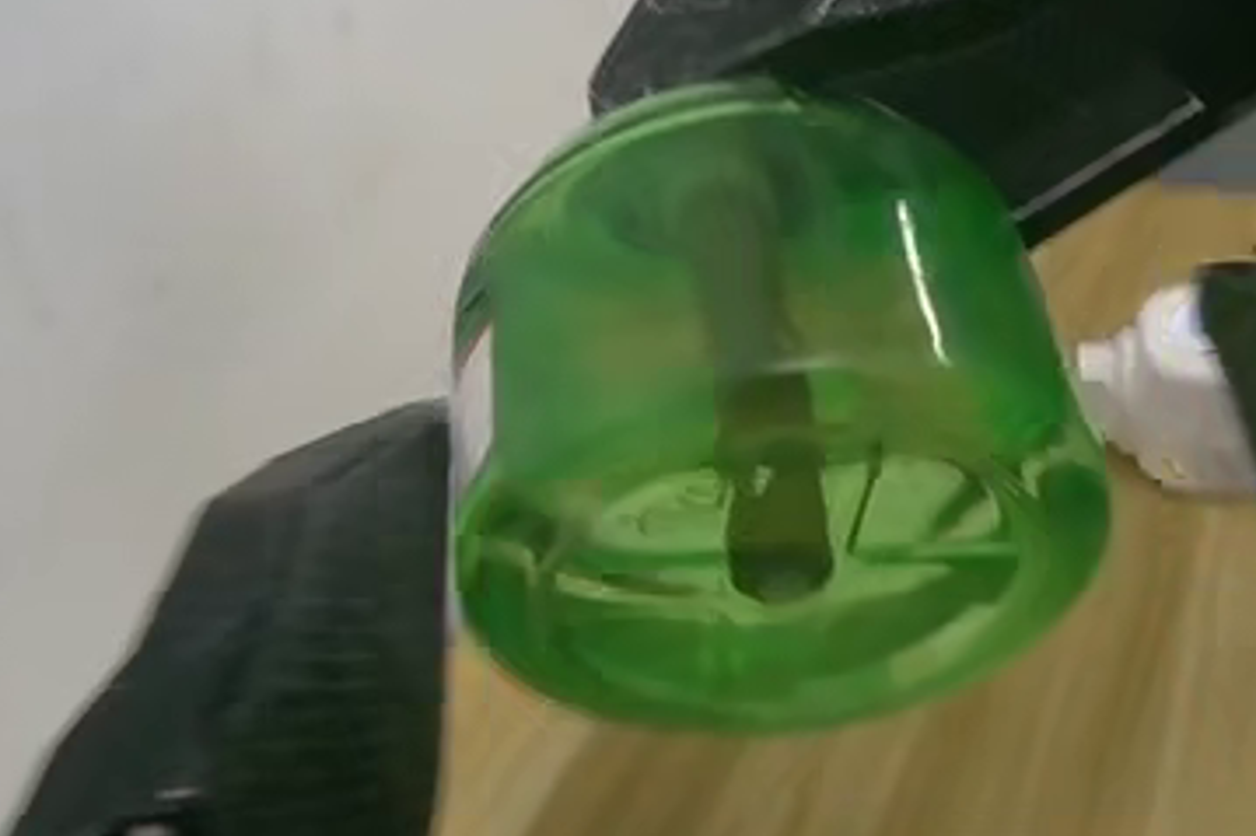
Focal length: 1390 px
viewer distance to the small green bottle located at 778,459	8.9 centimetres
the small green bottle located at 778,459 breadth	4.2 centimetres
